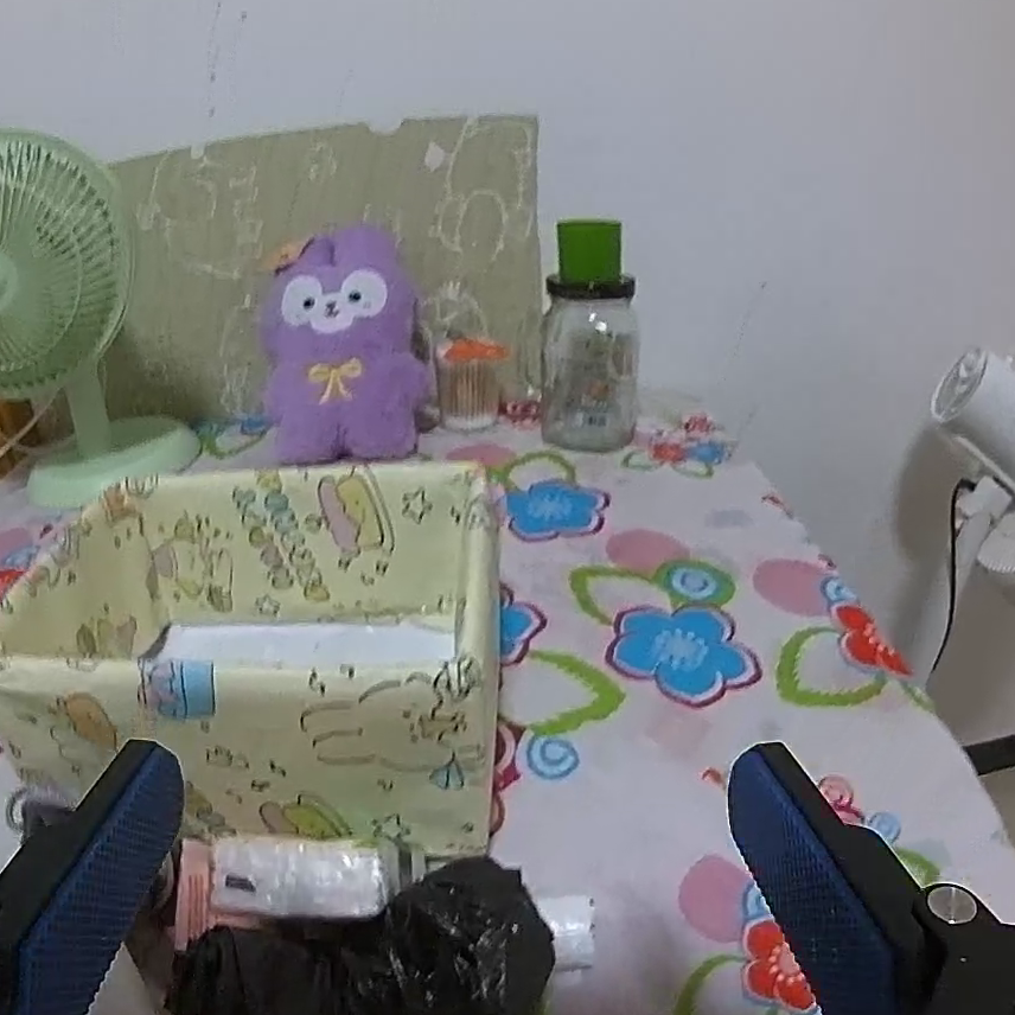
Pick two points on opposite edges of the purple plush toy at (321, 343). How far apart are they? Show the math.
Real size ≈ 12.7 cm
Endpoints: (264, 347), (411, 339)
Size in the image = √((411 − 264)² + (347 − 339)²) = 147 px
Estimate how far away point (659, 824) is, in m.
0.270
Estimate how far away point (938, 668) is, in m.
0.929
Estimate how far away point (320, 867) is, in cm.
18.8
